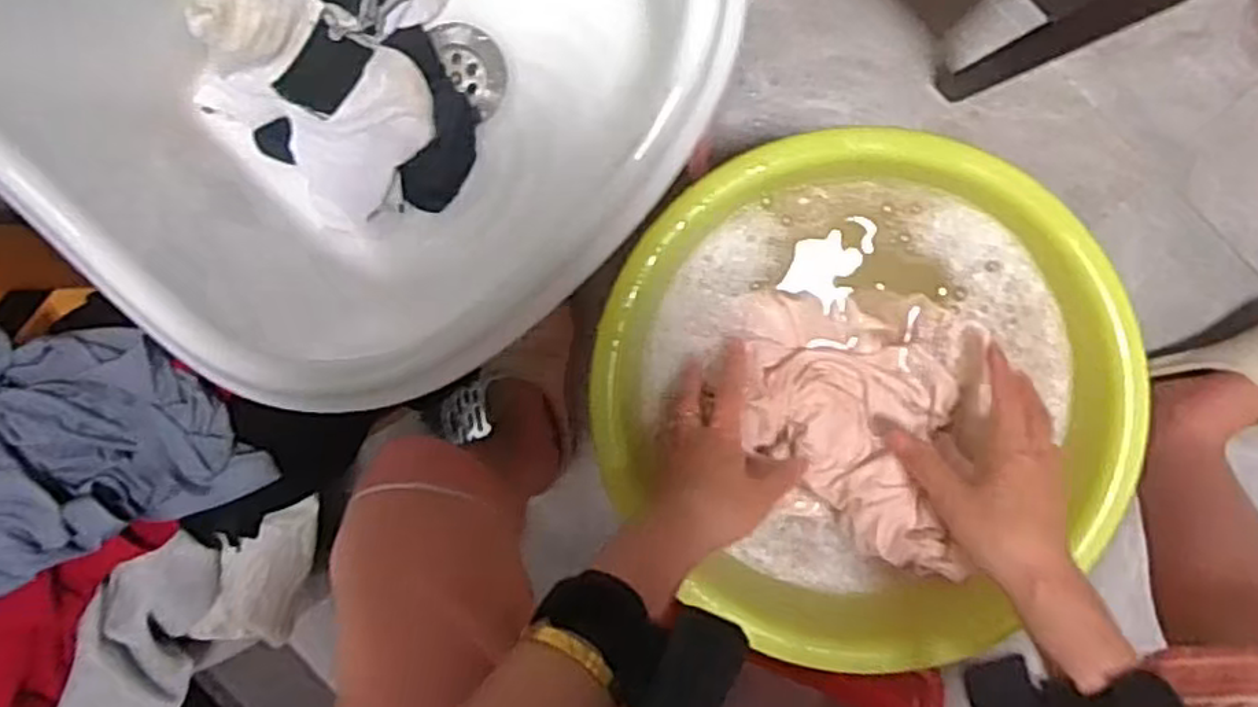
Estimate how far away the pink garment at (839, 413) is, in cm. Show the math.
Edges: (879, 290), (881, 560)
True span ≈ 18.1 cm
Span in pixels = sqrt((881 - 879)^2 + (560 - 290)^2) = 270 px
Focal length ≈ 860 px
Depth = focal length * true span / span in pixels = 860 * 18.1 / 270 = 57.7 cm
